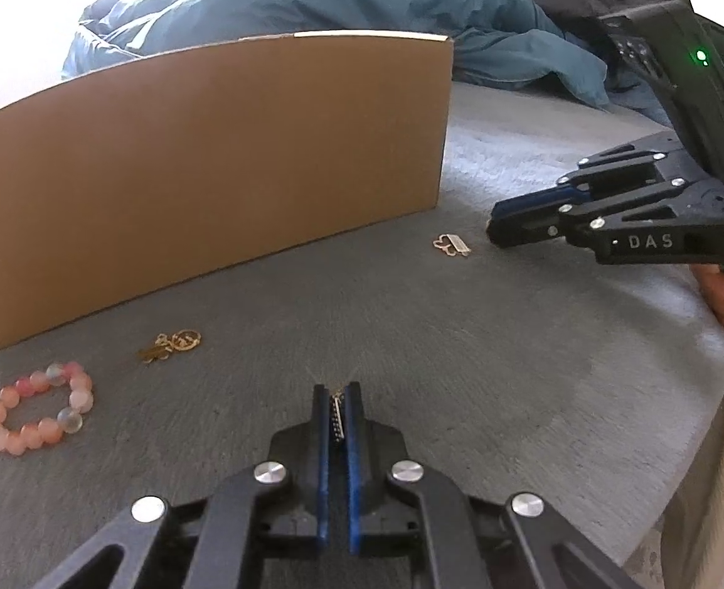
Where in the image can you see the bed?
(549, 360)

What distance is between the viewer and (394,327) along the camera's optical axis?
0.165 metres

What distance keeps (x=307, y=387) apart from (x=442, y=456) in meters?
0.055

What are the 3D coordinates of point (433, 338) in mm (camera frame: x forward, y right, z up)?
(160, 30, -18)

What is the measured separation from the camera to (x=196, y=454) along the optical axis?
113 mm

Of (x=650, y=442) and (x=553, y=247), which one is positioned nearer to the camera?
(x=650, y=442)

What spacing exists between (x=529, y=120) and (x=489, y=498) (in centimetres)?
52.2

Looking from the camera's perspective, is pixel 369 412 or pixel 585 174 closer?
pixel 369 412

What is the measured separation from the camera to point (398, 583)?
0.085 meters

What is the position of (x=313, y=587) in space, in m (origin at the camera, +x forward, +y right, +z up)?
(0.083, -0.012, -0.080)

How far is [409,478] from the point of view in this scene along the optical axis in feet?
0.259

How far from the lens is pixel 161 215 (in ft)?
0.526

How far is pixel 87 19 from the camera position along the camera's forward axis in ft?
1.755

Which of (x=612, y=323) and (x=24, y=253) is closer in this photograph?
(x=24, y=253)

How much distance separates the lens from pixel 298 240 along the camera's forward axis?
8.37 inches

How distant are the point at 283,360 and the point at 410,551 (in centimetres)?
9.5

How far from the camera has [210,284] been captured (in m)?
0.186

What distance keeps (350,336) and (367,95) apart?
0.122m
